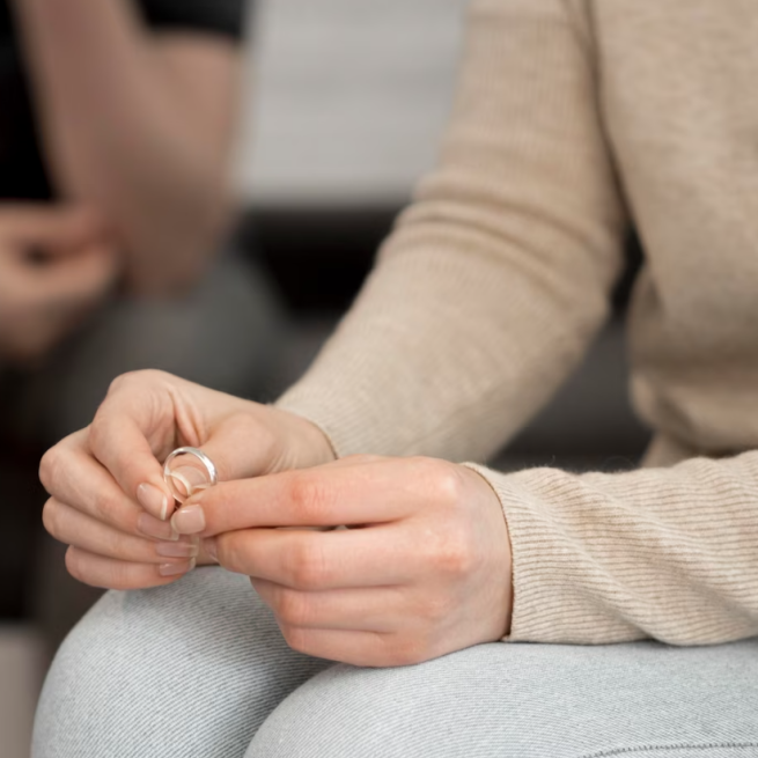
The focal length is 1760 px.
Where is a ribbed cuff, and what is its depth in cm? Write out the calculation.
Location: (551, 567)
Opposite edges: (513, 475), (582, 642)
Size in the image = √((582 - 513)² + (642 - 475)²) = 181 px
True size ≈ 6.7 cm
Distance from the camera = focal length · true size / size in the image = 1760 · 6.7 / 181 = 65.1 cm
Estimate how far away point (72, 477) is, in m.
0.665
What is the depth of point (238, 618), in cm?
67.5
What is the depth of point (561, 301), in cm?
81.6
